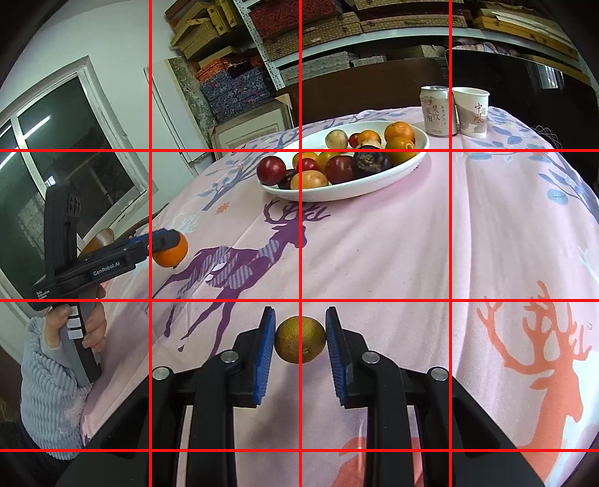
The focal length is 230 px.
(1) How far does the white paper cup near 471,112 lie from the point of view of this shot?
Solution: Close to 0.242 m.
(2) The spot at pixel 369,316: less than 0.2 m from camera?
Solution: Yes
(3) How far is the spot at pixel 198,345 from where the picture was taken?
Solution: The spot at pixel 198,345 sits about 0.182 m away.
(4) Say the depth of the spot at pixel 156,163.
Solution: 1.155 m from the camera.
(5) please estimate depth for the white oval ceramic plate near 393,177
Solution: Depth: 0.216 m.
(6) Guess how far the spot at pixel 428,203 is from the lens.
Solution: The spot at pixel 428,203 sits about 0.207 m away.
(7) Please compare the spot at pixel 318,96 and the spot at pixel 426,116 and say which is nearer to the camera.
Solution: Pretty sure it's the spot at pixel 426,116.
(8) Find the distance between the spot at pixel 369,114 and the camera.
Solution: Roughly 0.503 m.
